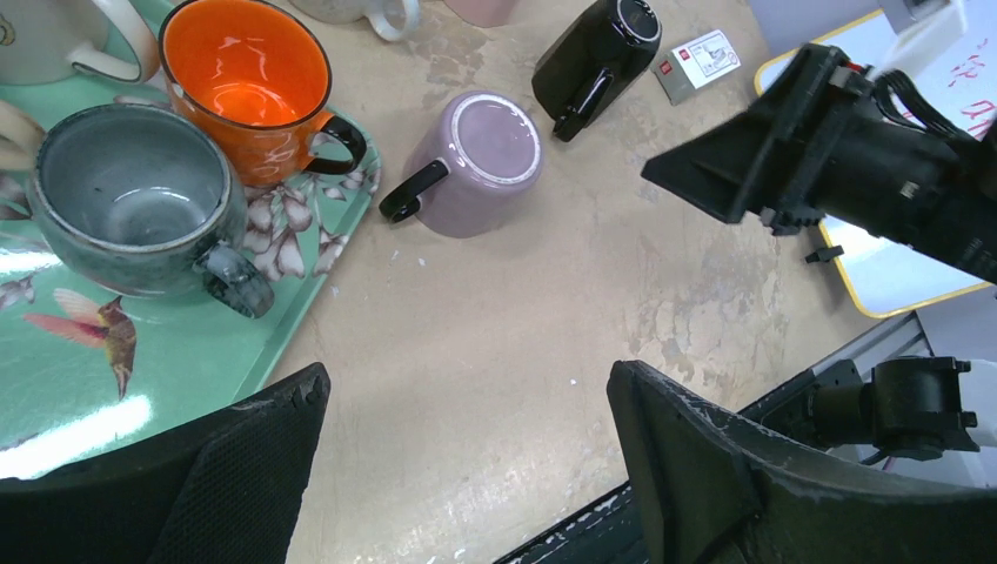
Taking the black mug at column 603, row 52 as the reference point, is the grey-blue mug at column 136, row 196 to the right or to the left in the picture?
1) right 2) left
2
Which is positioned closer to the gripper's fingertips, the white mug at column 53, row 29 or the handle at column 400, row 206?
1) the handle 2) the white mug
1
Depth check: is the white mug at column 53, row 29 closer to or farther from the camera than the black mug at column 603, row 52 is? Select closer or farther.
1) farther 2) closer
2
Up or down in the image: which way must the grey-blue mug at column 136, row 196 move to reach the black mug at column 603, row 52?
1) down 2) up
2
